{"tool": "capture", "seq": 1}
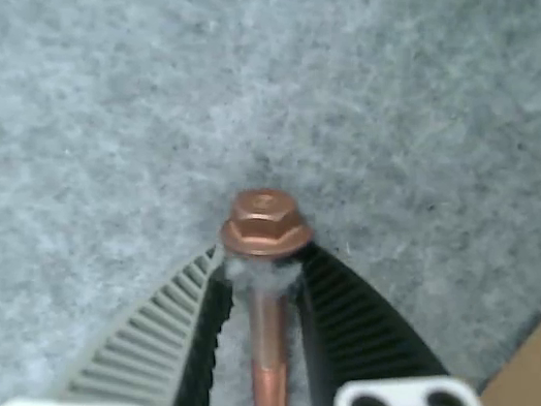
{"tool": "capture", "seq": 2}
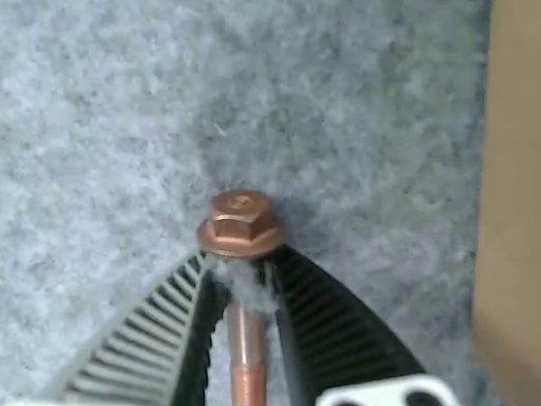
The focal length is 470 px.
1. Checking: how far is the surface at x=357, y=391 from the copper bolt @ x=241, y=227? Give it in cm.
4.1
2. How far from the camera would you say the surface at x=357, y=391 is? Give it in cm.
7.6
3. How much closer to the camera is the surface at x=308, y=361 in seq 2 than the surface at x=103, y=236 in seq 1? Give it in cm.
2.7
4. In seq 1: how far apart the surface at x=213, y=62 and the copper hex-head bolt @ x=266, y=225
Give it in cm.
3.7
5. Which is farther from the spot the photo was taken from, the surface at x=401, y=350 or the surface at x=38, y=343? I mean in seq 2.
surface at x=38, y=343
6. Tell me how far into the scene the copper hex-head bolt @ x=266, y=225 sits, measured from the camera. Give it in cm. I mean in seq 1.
10.1
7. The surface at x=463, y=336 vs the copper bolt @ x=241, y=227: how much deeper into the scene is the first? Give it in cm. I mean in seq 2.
2.8
